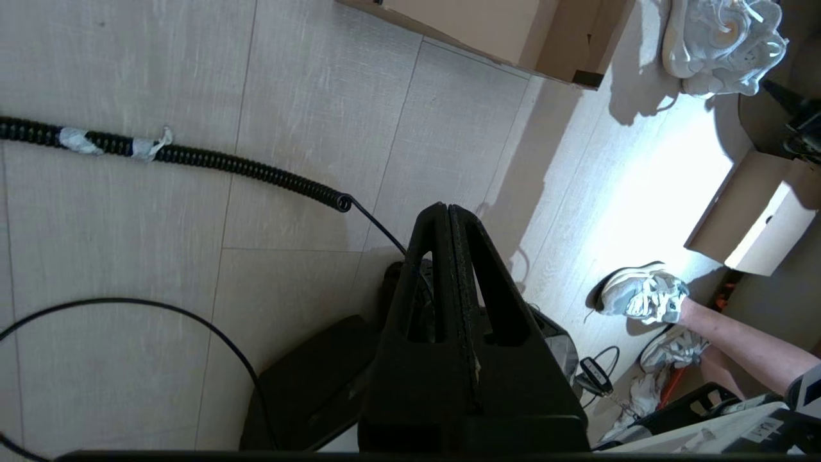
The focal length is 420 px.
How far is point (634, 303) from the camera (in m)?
0.998
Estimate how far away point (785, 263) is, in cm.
122.0
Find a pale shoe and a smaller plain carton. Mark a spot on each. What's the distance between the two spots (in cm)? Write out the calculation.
Pale shoe: pixel (641, 296), depth ~ 99.5 cm
Smaller plain carton: pixel (750, 219), depth ~ 100.9 cm
Offset in the image plane ~ 33.2 cm
Depth offset = 100.9 - 99.5 = 1.4 cm
Distance = sqrt(offset in the image plane**2 + depth offset**2) = sqrt(33.2**2 + 1.4**2) = 33.2 cm
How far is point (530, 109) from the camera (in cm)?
67.9
